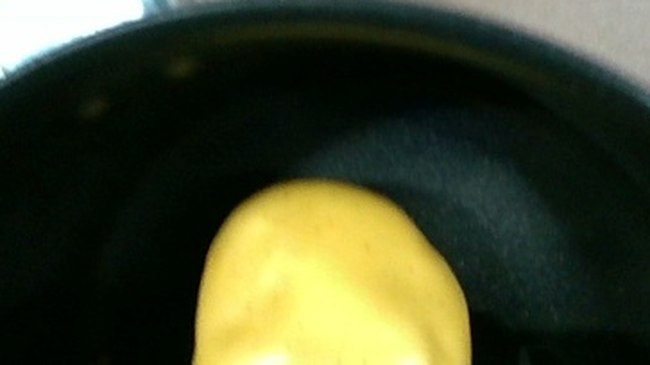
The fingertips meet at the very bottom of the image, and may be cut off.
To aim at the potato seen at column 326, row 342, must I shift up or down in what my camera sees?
The answer is up.
